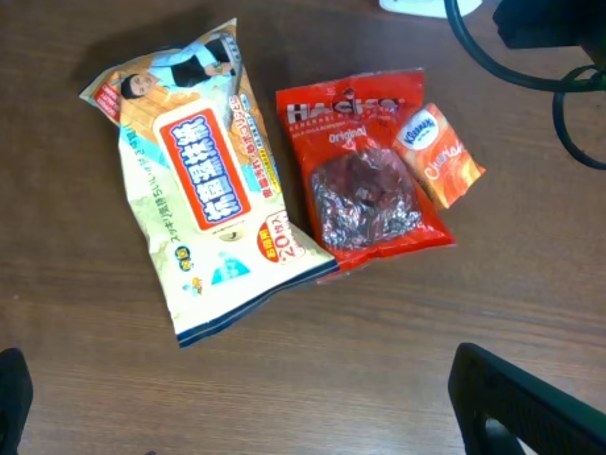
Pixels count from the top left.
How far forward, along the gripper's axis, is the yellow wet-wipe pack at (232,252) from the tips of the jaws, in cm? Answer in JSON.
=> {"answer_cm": 21.3}
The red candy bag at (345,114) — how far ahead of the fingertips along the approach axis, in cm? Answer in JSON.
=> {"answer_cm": 26.9}
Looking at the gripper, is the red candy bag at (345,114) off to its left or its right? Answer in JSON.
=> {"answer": "right"}
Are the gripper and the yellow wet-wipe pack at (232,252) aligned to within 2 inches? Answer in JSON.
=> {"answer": false}
